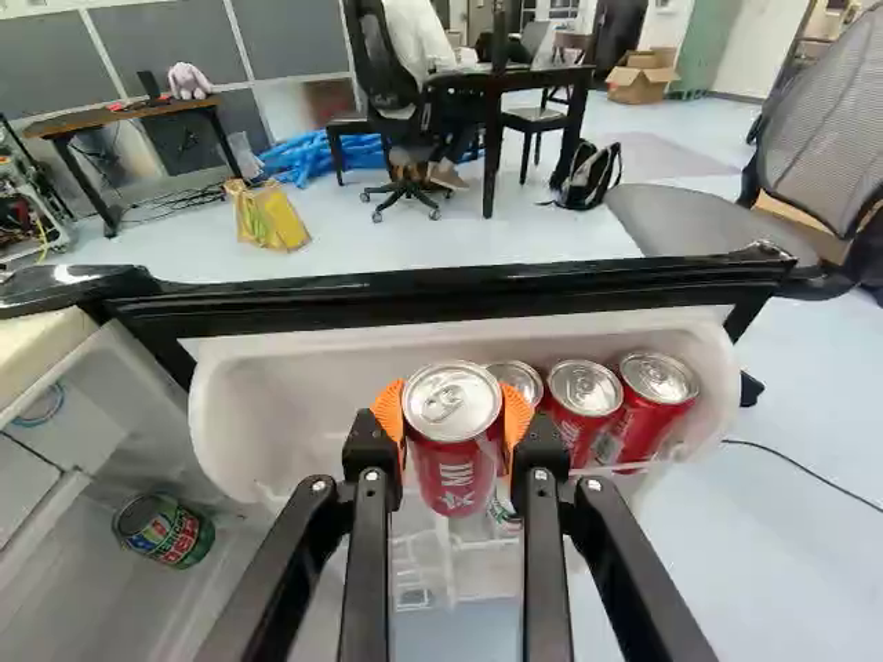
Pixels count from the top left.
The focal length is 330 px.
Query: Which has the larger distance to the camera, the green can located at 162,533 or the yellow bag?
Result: yellow bag
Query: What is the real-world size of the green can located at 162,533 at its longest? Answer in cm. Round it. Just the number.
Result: 12
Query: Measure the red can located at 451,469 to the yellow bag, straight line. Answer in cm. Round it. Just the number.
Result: 204
